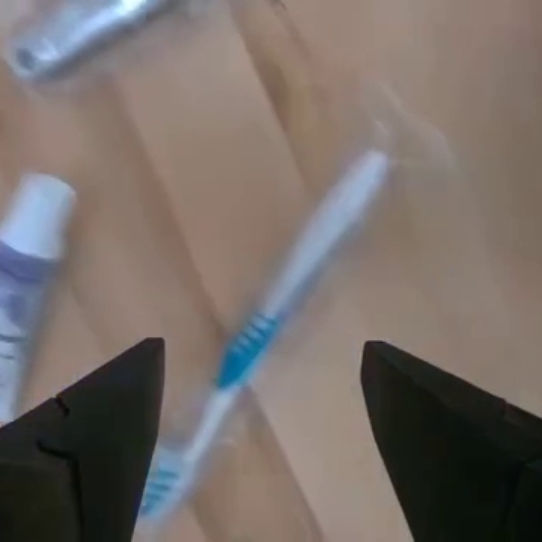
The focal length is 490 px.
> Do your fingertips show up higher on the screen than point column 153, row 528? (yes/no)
Yes.
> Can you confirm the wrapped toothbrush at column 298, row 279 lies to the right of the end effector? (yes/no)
Yes.
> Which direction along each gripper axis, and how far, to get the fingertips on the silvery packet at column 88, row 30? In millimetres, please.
Left: 51 millimetres, up: 72 millimetres and forward: 63 millimetres.
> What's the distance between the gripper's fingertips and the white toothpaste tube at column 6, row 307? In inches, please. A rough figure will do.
4 inches.
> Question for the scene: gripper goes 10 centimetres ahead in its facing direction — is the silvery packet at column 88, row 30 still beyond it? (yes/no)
No.
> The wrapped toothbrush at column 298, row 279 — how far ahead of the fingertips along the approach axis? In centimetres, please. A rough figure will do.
5 centimetres.
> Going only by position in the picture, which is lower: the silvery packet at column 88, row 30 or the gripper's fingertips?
The gripper's fingertips.
